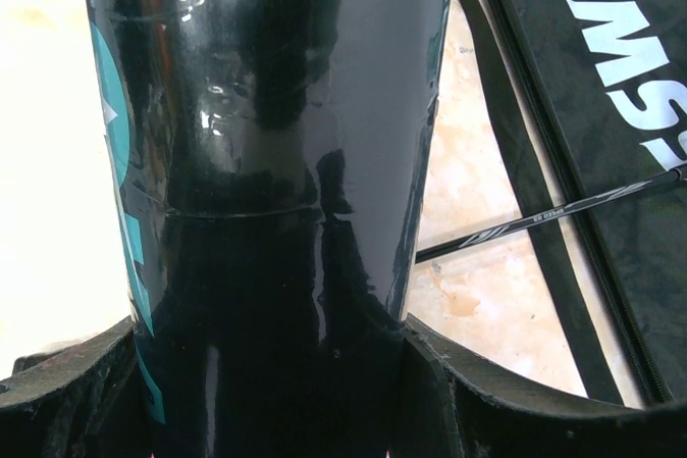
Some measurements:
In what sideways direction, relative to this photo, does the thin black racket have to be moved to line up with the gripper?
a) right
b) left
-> b
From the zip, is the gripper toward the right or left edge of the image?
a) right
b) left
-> b
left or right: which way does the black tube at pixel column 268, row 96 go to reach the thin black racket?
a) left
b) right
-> b
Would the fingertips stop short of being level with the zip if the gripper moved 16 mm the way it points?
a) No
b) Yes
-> b
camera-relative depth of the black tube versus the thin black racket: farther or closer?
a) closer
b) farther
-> a
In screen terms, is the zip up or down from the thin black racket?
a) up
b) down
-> b
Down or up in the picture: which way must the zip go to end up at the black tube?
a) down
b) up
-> b
